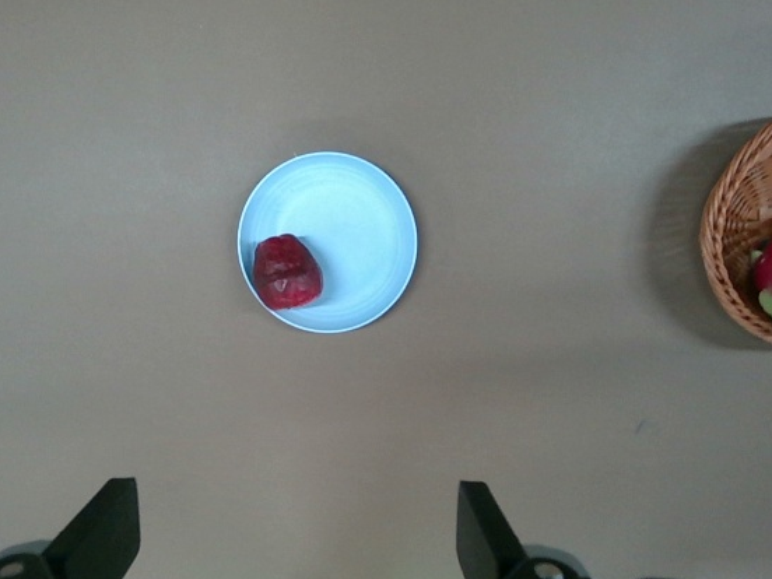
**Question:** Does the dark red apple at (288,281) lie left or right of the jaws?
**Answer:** Left.

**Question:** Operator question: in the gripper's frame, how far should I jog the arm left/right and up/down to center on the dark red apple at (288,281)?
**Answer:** 3.5 cm to the left, then 5.4 cm up.

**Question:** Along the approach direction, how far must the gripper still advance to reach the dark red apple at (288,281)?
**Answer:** 41.1 cm.

